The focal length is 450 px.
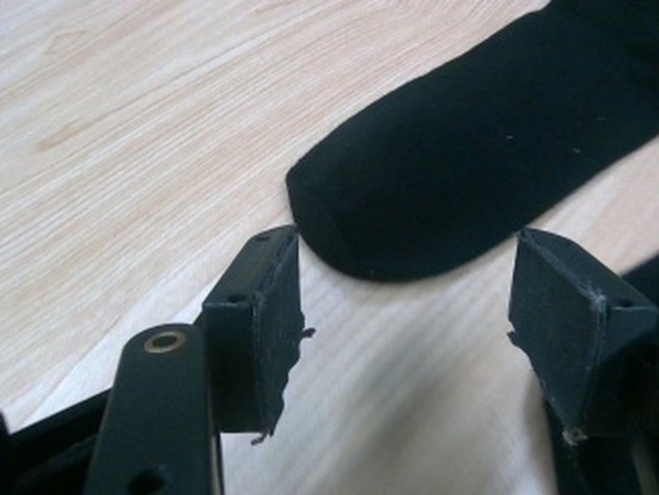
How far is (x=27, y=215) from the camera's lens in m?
0.18

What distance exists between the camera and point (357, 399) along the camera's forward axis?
133 millimetres

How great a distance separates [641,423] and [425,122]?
0.14 metres

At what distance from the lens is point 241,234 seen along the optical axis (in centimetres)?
16.5

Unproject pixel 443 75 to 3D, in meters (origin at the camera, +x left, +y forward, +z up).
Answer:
(-0.050, 0.190, 0.075)

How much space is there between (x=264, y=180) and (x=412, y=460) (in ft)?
0.37

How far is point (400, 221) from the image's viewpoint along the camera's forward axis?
0.16 metres

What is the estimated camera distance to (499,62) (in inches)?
7.41

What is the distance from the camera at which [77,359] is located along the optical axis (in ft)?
0.49

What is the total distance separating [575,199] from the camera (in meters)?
0.15

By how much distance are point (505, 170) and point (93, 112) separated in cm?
17.7

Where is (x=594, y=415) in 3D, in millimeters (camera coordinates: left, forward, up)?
(-45, 72, -29)

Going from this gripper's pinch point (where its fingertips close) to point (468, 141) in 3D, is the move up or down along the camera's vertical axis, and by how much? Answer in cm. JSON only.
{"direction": "up", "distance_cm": 4.9}

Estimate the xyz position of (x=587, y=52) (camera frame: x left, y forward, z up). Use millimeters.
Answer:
(-113, 185, 85)

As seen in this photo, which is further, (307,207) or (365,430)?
(307,207)

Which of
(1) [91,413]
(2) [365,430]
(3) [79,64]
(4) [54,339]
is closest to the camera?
(1) [91,413]

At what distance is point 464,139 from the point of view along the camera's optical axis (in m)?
0.17

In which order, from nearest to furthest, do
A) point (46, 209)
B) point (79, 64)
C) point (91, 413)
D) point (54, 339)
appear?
point (91, 413)
point (54, 339)
point (46, 209)
point (79, 64)

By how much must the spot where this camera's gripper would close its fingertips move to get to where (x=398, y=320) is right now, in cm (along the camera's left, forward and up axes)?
(-0.3, 3.0, -1.6)

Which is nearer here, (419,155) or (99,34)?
(419,155)

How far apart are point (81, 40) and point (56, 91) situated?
3.5 centimetres

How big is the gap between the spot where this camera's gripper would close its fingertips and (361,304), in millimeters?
37

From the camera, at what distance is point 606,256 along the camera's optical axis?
14.3 cm

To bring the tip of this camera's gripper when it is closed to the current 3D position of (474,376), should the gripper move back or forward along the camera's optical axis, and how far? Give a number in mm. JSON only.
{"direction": "forward", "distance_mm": 19}

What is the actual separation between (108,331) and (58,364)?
0.02 meters

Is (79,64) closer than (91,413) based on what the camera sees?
No

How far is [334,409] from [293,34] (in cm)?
17.3
